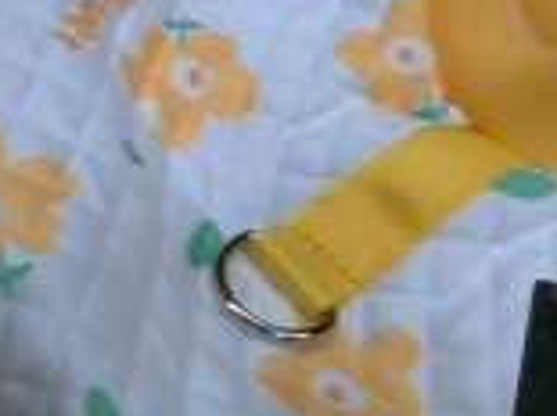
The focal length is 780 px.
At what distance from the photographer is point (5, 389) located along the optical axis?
0.11 m

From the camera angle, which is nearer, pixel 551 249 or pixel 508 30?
pixel 551 249

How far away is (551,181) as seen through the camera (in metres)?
0.15

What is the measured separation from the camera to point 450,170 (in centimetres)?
15.4

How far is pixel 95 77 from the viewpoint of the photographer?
145 millimetres

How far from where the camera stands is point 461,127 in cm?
16.2

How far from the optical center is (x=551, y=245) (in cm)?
14.8

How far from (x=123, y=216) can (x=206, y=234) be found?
0.060ft

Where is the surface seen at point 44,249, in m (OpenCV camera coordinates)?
(-0.037, 0.007, 0.121)

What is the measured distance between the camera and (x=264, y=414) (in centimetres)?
12.8

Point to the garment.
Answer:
[170,138]

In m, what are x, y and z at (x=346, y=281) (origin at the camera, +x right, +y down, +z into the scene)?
(0.012, 0.014, 0.143)

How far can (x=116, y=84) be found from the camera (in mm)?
149

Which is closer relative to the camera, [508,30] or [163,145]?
[163,145]

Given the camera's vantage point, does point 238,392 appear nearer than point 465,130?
Yes

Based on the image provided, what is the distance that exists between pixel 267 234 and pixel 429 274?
3.0 cm

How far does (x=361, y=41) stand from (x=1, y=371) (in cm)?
10.1

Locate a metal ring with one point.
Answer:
[274,288]

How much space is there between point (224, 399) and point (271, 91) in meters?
0.07
